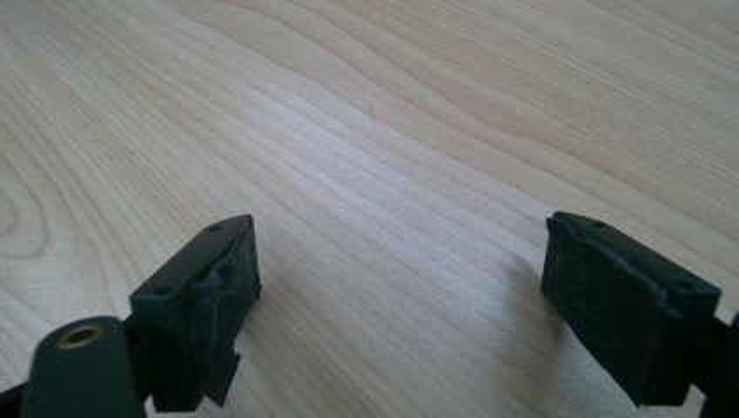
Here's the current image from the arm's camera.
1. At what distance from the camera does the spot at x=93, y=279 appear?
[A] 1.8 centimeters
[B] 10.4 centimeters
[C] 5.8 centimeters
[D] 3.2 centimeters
B
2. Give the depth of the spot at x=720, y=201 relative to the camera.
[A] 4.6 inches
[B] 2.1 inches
A
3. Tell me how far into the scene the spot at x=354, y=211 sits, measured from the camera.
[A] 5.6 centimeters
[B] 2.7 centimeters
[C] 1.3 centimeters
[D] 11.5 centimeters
D
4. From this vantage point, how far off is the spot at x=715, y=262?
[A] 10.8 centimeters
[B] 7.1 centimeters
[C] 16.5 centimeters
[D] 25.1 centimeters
A
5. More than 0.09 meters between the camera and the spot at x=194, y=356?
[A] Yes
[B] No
B
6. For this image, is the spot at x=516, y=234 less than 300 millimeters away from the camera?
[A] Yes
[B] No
A
